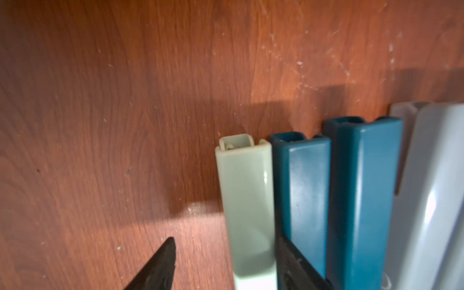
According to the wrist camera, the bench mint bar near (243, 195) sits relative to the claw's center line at 0.03 metres up.
